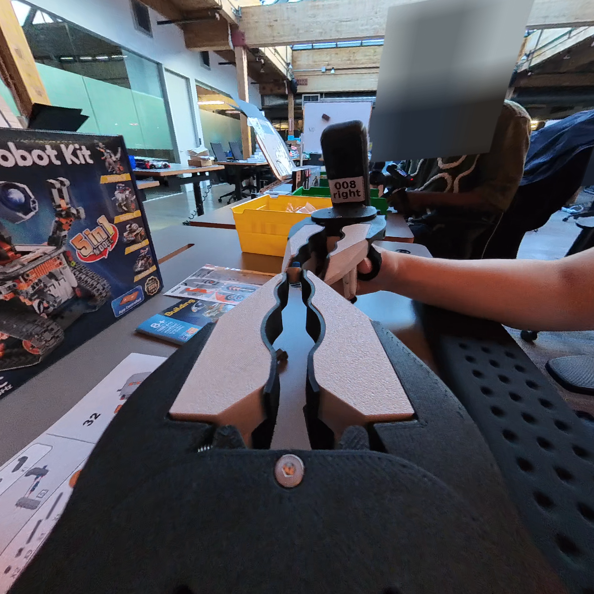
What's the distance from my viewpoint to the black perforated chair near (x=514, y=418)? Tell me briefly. The camera is 206 millimetres from the black perforated chair near (x=514, y=418).
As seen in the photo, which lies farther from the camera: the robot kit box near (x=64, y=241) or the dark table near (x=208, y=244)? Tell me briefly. The more distant is the dark table.
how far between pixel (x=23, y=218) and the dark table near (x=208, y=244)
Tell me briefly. approx 413 millimetres
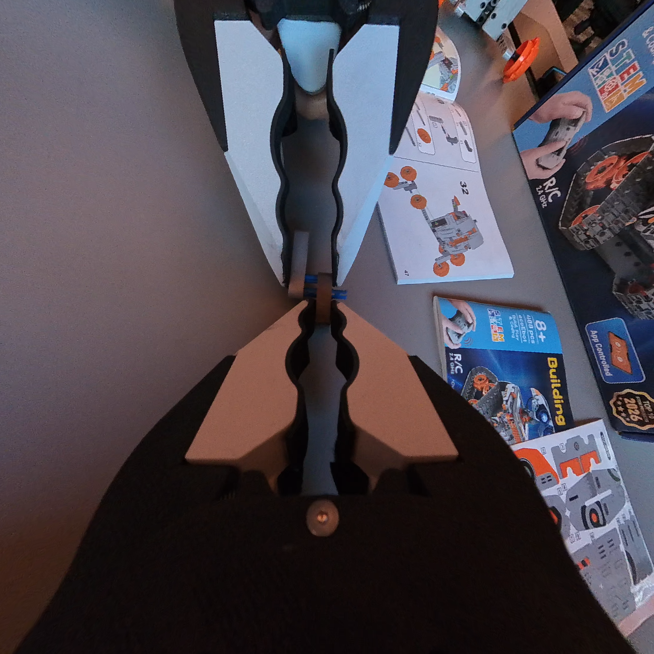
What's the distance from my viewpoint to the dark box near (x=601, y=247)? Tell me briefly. The camera is 234 millimetres from the dark box near (x=601, y=247).
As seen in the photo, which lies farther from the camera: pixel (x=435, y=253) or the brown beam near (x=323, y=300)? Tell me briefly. The more distant is pixel (x=435, y=253).
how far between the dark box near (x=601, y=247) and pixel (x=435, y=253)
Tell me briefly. approx 156 millimetres
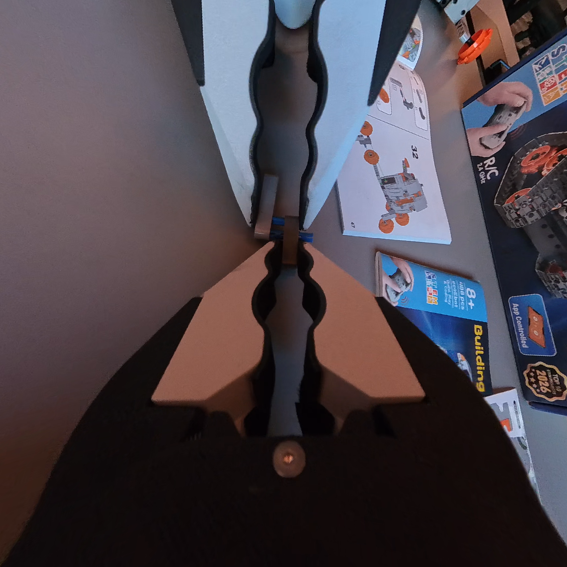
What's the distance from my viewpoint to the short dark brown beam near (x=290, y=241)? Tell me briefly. The camera is 140 millimetres from the short dark brown beam near (x=290, y=241).
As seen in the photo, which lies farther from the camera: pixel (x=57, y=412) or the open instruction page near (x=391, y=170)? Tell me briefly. The more distant is the open instruction page near (x=391, y=170).
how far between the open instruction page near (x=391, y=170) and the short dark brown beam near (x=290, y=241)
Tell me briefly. approx 134 millimetres
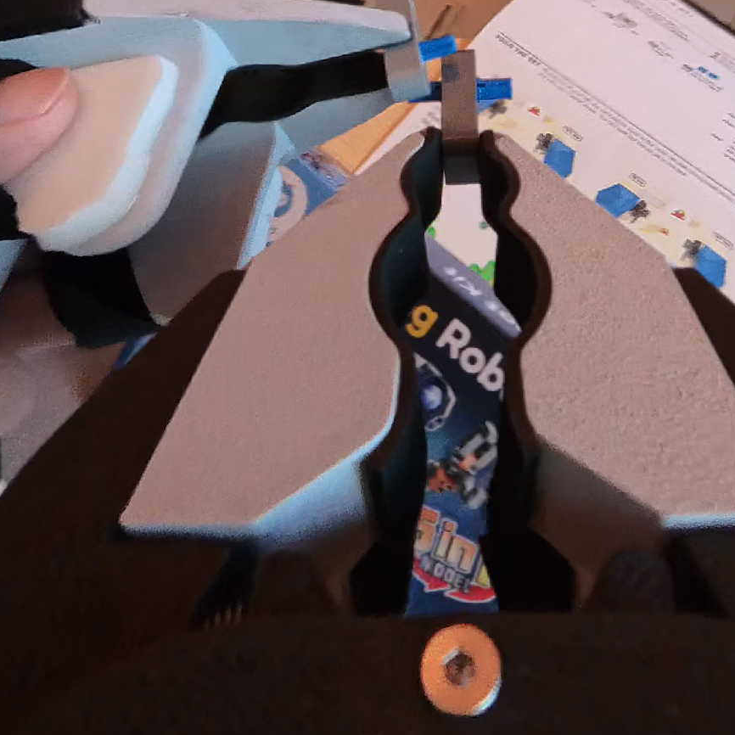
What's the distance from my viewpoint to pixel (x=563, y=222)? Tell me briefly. The camera is 98 millimetres from pixel (x=563, y=222).
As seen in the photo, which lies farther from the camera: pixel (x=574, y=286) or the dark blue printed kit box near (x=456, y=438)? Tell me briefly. The more distant is the dark blue printed kit box near (x=456, y=438).
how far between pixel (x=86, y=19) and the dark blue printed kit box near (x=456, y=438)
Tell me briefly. approx 286 millimetres
